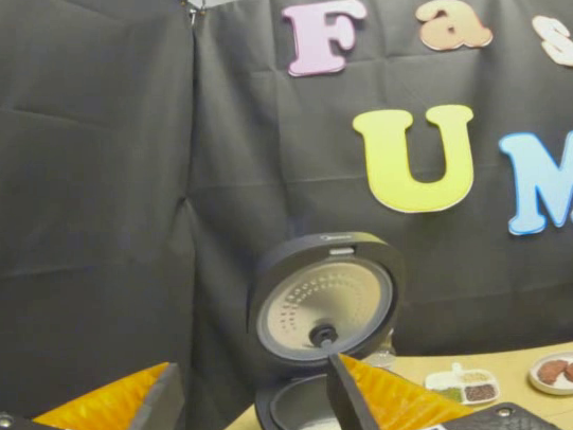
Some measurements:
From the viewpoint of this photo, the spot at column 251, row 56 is 109.5 cm away.
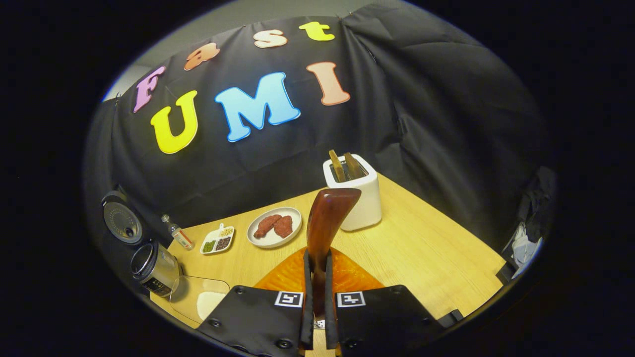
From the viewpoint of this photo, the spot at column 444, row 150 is 57.6 cm away.
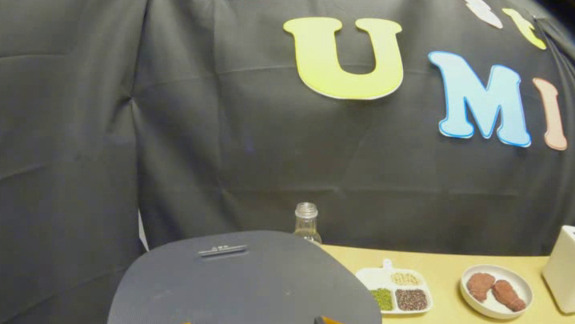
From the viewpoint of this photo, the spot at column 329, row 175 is 72.1 cm away.
